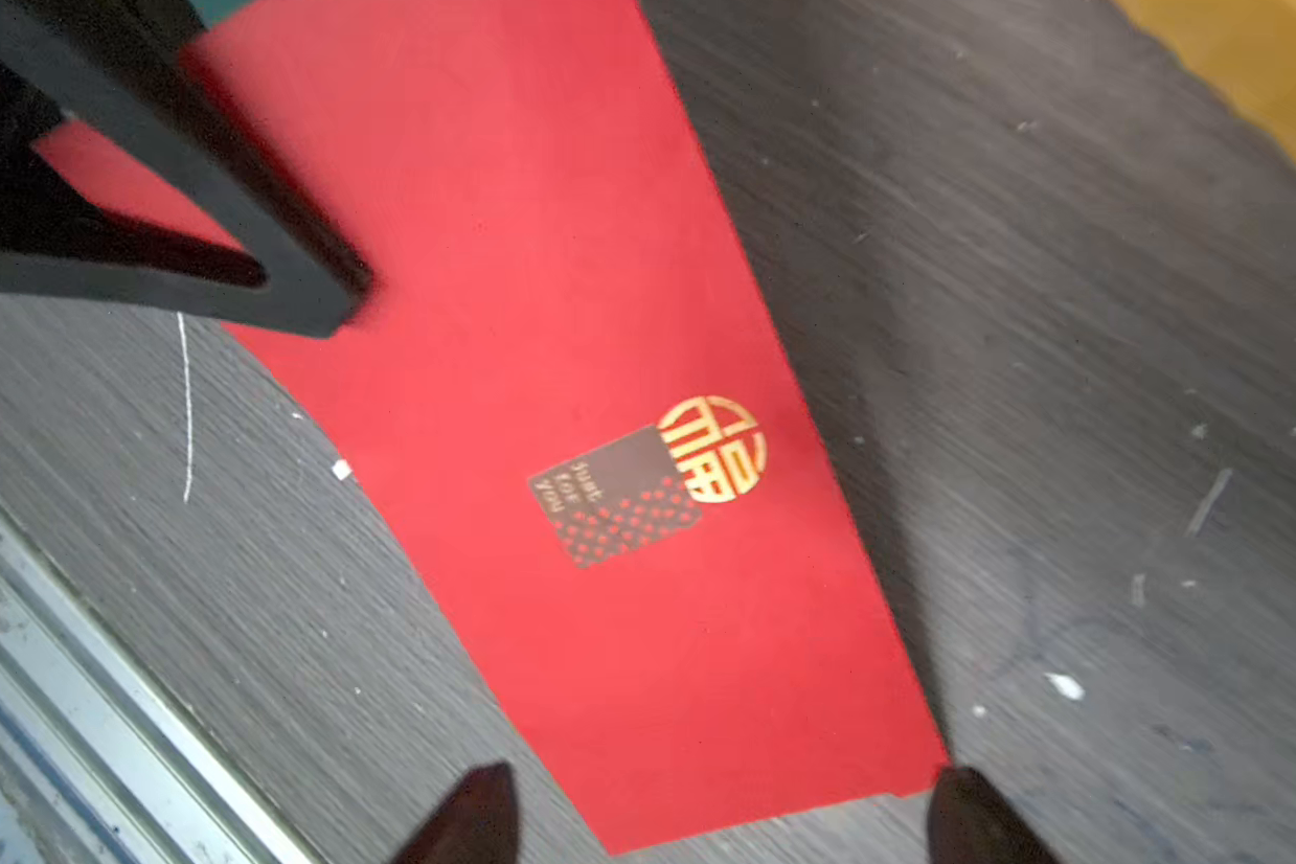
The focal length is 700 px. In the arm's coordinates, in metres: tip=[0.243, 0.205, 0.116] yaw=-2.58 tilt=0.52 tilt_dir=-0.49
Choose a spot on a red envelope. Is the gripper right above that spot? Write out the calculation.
Red envelope: at (550, 287)
Spot straight below the gripper: (839, 614)
Error right in the image ≈ -0.053 m
Error up in the image ≈ 0.071 m
Image right, in the arm's axes = (cos(yaw), sin(yaw)) = (cos(-2.58), sin(-2.58)) = (-0.846, -0.533)
Image up, in the arm's axes = (-sin(yaw), cos(yaw)) = (0.533, -0.846)
Move = error right * image right + error up * image up = -0.053 * (-0.846, -0.533) + 0.071 * (0.533, -0.846) = (0.083, -0.032) m
Target = tip + move = (0.243, 0.205) + (0.083, -0.032) = (0.326, 0.173) m
Length of the move = sqrt(0.083^2 + (-0.032)^2) = 0.089 m
Lined up (within 0.02 m)? 0.089 >= 0.02, so no
